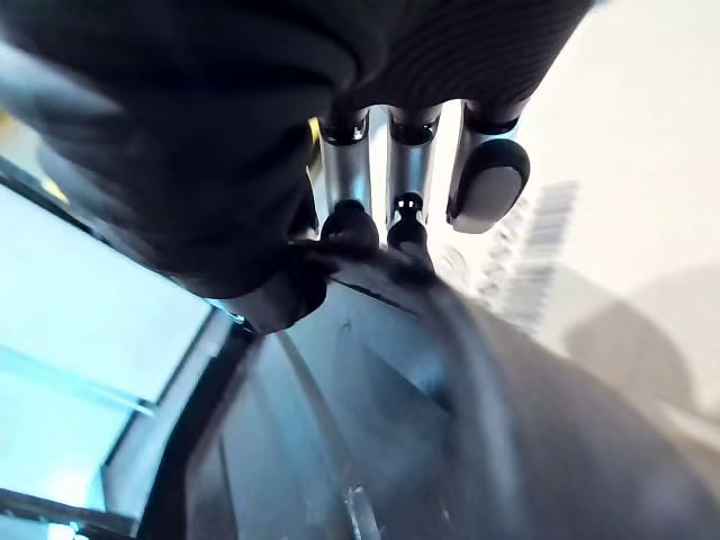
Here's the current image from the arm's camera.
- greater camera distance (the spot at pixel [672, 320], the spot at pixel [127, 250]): spot at pixel [672, 320]
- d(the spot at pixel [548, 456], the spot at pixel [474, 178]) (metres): 0.083
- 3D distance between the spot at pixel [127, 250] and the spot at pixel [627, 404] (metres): 0.153
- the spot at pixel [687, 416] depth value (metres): 0.108
